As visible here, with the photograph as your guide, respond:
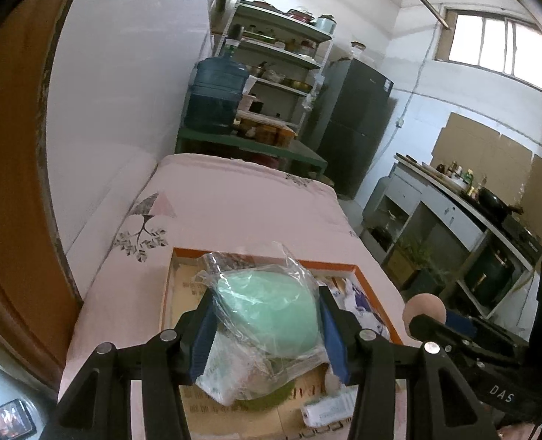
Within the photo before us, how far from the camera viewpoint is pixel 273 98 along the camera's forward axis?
211.0 cm

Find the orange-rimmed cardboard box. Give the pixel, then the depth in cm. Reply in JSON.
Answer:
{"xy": [373, 292], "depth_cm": 31.8}

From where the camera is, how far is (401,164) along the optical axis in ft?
4.52

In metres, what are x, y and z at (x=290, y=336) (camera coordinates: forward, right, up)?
(0.088, 0.009, -0.050)

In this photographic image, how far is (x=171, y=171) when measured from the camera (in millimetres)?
527

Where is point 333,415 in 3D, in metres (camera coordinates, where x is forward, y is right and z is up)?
(0.125, 0.051, -0.155)

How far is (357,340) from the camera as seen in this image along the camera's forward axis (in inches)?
2.75

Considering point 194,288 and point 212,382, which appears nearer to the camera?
point 212,382

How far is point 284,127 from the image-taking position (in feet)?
3.67

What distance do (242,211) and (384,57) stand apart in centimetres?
297.9

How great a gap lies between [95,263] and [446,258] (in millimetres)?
1680

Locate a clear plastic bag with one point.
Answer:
(271, 307)

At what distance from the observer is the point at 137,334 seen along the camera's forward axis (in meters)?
0.18

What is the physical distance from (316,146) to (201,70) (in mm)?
1504

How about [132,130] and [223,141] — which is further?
[223,141]

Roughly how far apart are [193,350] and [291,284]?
0.05m

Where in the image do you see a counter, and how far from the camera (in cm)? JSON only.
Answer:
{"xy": [456, 211], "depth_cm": 93.7}

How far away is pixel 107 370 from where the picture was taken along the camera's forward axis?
0.154 feet

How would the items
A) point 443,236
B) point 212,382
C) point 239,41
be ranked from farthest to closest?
point 443,236 > point 239,41 > point 212,382

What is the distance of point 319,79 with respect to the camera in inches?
79.77
